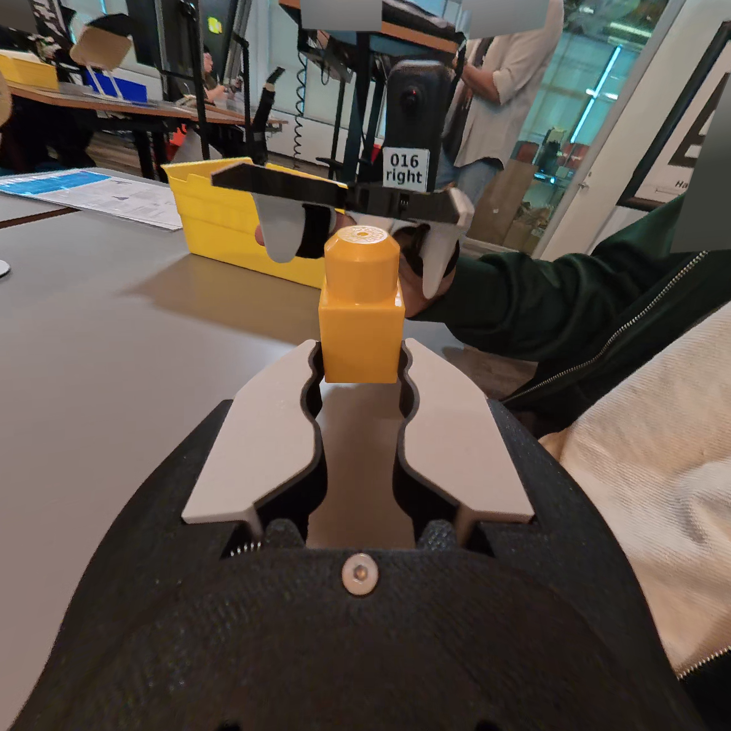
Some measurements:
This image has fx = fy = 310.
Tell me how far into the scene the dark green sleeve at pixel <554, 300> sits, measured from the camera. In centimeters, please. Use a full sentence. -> The distance between the lens and the dark green sleeve at pixel <554, 300> is 32.4 centimeters.
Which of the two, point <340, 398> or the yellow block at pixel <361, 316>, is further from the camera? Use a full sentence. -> Measured from the camera, the farther of point <340, 398> and the yellow block at pixel <361, 316> is point <340, 398>.
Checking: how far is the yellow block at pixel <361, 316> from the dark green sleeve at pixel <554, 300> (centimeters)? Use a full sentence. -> The segment joining the yellow block at pixel <361, 316> and the dark green sleeve at pixel <554, 300> has a length of 29.6 centimeters.
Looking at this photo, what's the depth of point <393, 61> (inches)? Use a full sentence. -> The range from the camera to point <393, 61> is 64.0 inches.
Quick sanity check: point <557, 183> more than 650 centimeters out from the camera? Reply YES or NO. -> NO
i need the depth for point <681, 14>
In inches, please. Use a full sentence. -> Looking through the camera, point <681, 14> is about 96.2 inches away.
